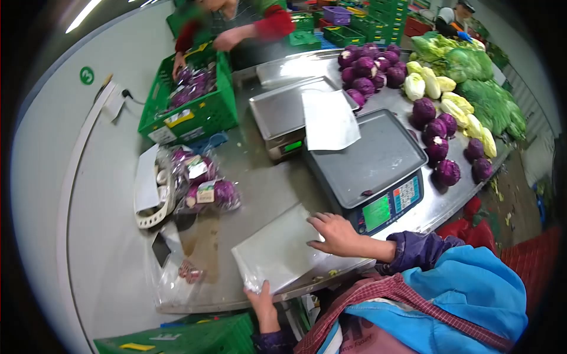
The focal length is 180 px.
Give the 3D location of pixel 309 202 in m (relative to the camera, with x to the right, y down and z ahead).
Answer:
(0.061, 0.065, 0.552)

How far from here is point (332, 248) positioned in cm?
33.7

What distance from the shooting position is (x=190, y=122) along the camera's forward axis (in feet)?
1.987

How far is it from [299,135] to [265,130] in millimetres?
113

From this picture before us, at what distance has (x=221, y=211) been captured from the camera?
0.525 m

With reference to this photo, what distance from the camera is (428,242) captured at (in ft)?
0.828

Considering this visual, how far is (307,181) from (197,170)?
1.176 feet

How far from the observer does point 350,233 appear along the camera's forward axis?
33.6 centimetres

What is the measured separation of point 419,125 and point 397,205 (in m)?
0.459

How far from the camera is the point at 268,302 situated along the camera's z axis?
37.0cm

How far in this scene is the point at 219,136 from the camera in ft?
2.231

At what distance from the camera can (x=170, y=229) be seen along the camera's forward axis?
0.555 metres

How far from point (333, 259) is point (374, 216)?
0.168 metres

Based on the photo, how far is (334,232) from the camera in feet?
1.114

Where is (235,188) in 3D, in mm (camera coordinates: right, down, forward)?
(-177, 25, 583)

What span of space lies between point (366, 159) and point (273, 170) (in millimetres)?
302

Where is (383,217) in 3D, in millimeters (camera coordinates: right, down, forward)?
(276, 109, 473)
